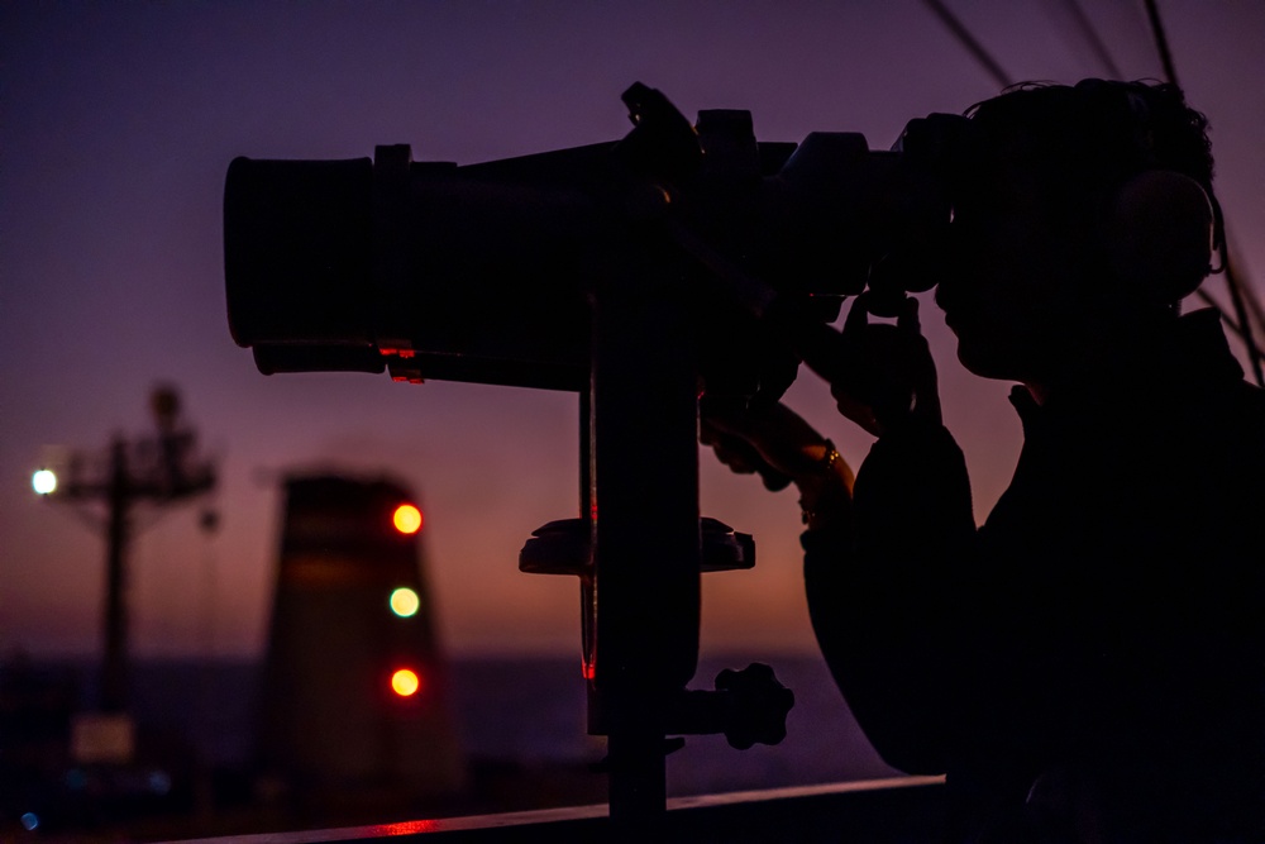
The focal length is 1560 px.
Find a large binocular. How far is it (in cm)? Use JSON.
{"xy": [578, 241], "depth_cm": 113.8}
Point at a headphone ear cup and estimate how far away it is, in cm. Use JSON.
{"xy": [1161, 235], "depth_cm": 110.9}
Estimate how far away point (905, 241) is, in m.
1.173
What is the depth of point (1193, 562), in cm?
111.0
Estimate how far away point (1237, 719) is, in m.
1.116
